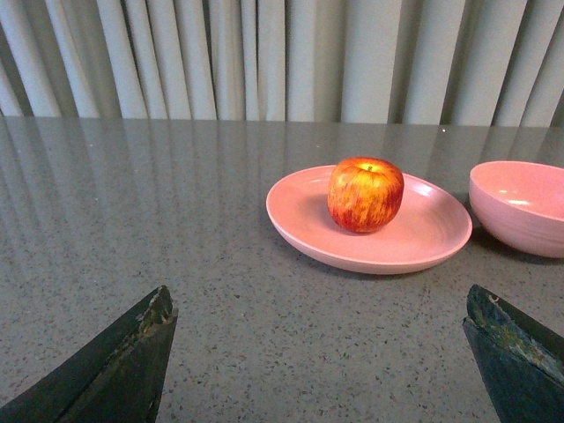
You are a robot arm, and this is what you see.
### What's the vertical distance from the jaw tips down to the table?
11.8 cm.

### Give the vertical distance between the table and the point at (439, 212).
1.5 cm.

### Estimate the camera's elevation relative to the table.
18.6 cm.

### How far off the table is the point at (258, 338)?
0.0 cm.

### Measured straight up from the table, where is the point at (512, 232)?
3.1 cm.

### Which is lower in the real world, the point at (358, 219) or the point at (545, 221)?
The point at (358, 219).

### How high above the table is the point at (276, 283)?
0.0 cm.

